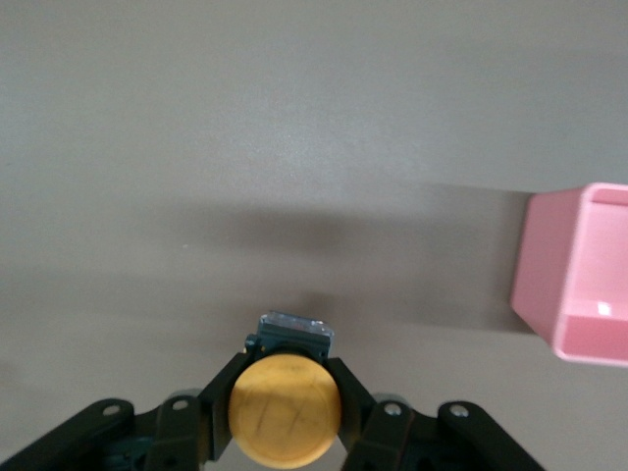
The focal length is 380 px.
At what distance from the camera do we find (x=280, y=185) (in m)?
0.284

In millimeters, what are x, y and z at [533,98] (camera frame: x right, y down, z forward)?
(160, -102, 277)

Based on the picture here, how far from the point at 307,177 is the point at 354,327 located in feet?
0.401

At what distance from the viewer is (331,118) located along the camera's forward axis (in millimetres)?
278

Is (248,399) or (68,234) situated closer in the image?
(248,399)

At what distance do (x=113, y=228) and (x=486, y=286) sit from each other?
0.291m

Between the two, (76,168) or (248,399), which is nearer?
(248,399)

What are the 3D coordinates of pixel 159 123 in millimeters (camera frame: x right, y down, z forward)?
(-115, -84, 278)

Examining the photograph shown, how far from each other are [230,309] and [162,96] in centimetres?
16.7

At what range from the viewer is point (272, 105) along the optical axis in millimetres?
277

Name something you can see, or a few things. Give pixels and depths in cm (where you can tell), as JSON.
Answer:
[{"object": "orange-yellow cap", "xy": [285, 410], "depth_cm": 12.0}, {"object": "pink bin", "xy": [580, 275]}]

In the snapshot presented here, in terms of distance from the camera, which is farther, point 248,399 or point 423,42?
point 423,42

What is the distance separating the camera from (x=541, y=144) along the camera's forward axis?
0.282 m

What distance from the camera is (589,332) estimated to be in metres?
0.274

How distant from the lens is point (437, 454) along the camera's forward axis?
0.321 ft

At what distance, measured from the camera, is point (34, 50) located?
27.1cm

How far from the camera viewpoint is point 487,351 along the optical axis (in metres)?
0.302

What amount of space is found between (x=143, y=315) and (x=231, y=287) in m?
0.073
